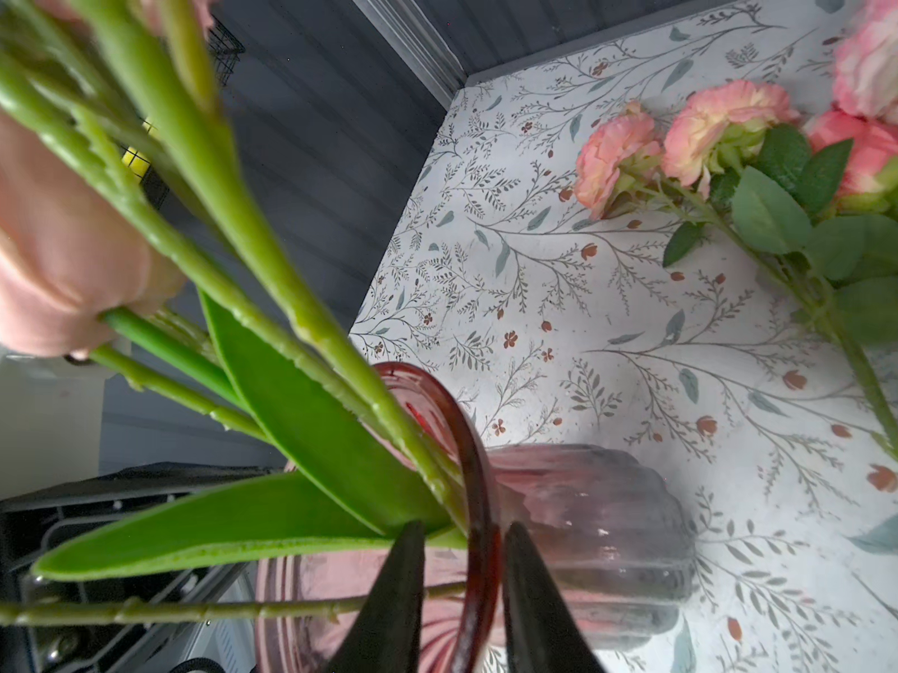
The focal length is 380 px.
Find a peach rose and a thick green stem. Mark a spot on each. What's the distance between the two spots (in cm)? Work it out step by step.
Peach rose: at (728, 113), depth ≈ 23.9 cm
Thick green stem: at (242, 611), depth ≈ 12.5 cm
Gap in the image plane ≈ 32.4 cm
Depth gap = 23.9 - 12.5 = 11.4 cm
Straight-line distance = √(gap in the image plane² + depth gap²) = √(32.4² + 11.4²) = 34.3 cm
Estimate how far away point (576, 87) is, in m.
0.426
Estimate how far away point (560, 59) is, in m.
0.460
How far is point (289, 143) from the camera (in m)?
0.514
